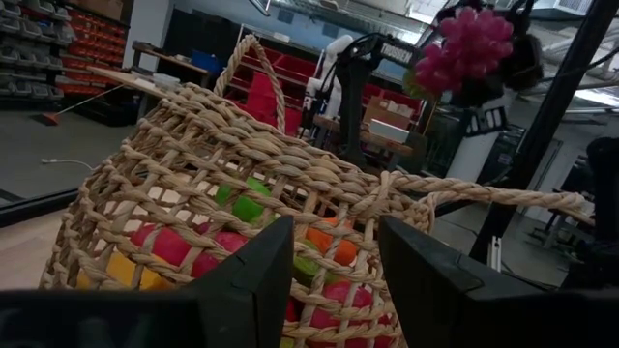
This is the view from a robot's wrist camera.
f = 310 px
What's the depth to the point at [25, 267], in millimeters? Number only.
325
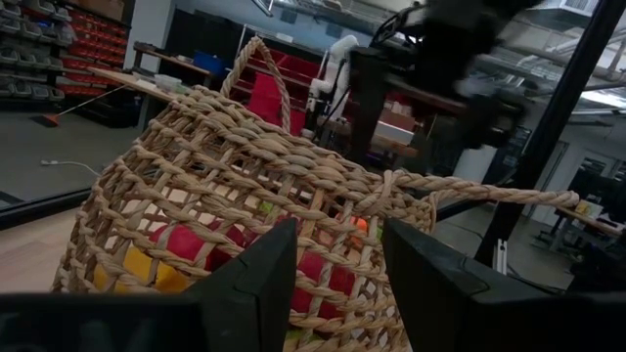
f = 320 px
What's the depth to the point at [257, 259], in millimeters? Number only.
73
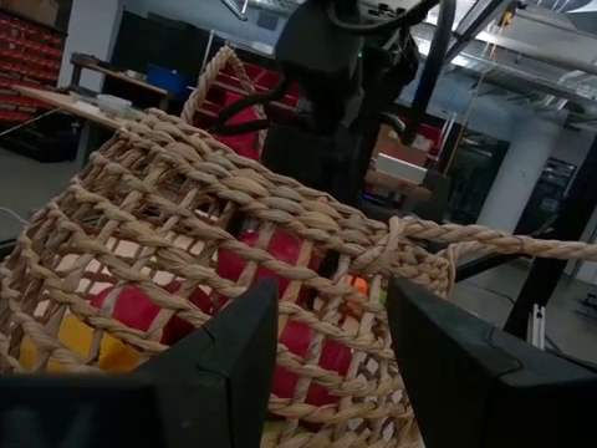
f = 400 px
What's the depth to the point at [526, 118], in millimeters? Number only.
4491
